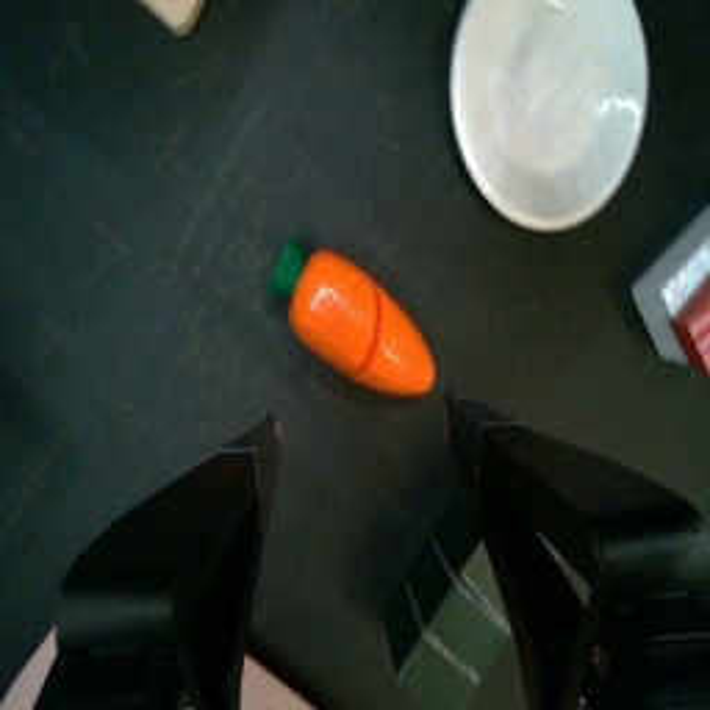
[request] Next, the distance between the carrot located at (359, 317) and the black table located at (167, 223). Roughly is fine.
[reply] The distance is about 4 inches.
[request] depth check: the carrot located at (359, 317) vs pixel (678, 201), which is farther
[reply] Farther: pixel (678, 201)
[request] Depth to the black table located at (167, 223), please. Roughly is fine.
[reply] 8 inches.
